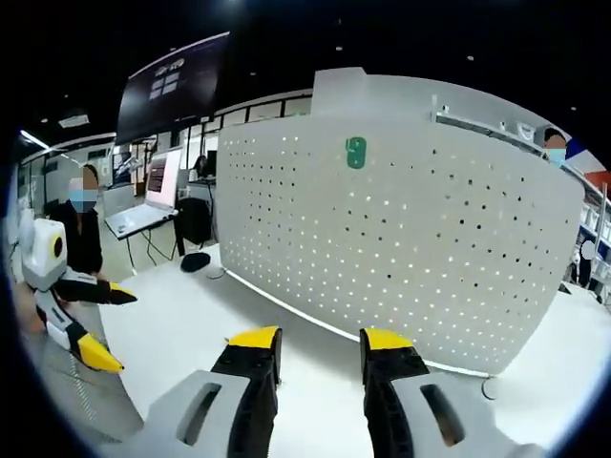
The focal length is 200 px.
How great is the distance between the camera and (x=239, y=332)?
32.4 cm

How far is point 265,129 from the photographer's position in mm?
322

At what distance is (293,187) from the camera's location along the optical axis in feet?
1.059

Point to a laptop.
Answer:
[143,216]

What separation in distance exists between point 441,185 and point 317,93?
3.113 metres

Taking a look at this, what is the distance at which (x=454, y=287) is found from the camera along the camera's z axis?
22.6 centimetres

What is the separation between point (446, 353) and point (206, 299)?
495 mm

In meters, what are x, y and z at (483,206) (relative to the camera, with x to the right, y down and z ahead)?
(0.203, -0.035, 0.184)

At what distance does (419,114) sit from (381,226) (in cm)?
269.5

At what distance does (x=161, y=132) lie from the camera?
0.484 m

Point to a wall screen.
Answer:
(172, 85)

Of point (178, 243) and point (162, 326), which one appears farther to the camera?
point (178, 243)

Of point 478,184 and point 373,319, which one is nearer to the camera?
point 478,184

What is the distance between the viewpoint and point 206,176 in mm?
2665

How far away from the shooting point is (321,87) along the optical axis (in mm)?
2467

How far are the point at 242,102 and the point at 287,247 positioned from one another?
502.4 cm

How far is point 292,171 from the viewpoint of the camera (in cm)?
31.6

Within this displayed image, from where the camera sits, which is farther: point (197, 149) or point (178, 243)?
point (197, 149)

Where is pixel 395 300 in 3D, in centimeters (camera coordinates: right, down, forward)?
(11.8, 9.9, 27.9)

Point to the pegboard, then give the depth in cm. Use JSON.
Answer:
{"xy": [411, 238], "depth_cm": 24.6}
